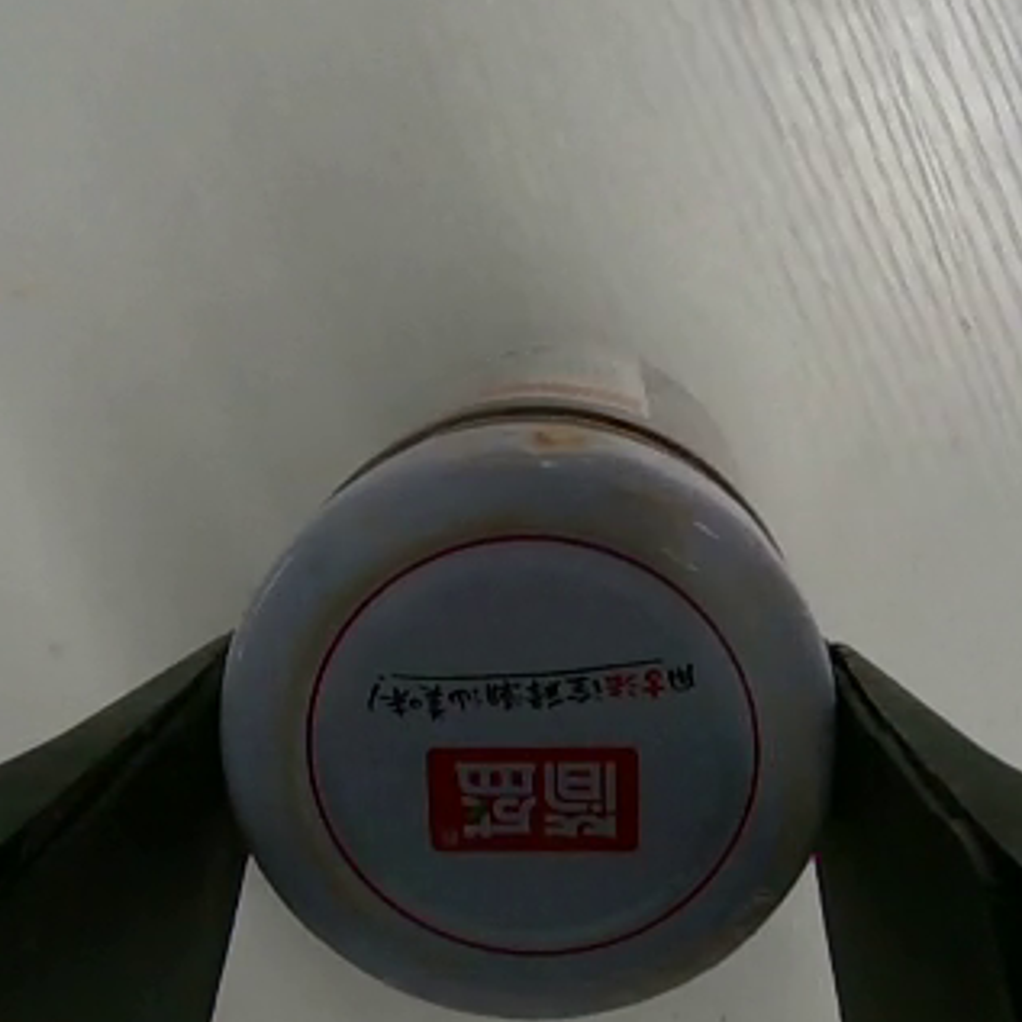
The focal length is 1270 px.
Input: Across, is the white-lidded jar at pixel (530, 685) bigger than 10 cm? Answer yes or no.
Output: no
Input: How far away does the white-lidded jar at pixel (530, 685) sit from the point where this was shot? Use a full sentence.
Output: By my estimate, the white-lidded jar at pixel (530, 685) is 11.8 cm from the camera.
